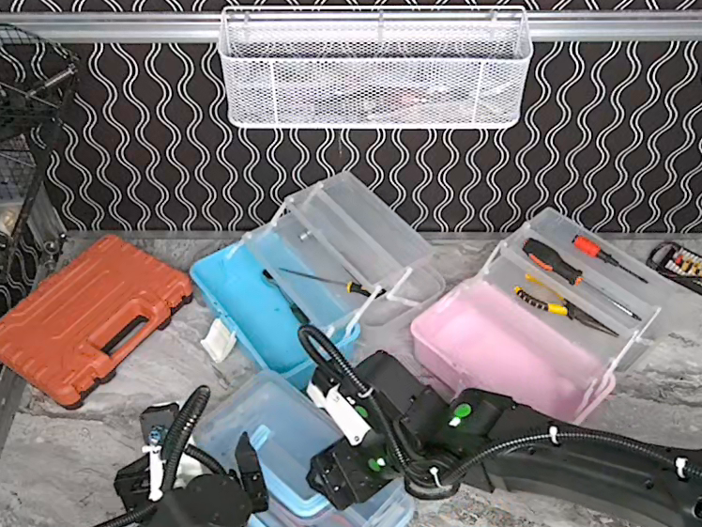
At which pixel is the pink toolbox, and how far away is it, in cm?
(550, 319), 102.2 cm
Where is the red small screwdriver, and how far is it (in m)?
(590, 247), 1.046 m
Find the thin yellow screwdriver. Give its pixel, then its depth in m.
(351, 287), 1.046 m
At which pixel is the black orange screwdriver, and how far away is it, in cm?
(548, 258), 102.7 cm
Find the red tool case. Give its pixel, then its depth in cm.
(63, 338), 102.7 cm
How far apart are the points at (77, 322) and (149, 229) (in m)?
0.274
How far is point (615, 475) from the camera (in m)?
0.517
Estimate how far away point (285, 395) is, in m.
0.912
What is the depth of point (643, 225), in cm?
125.9
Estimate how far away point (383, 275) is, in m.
1.017
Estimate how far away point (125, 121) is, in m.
1.100
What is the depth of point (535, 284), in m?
1.029
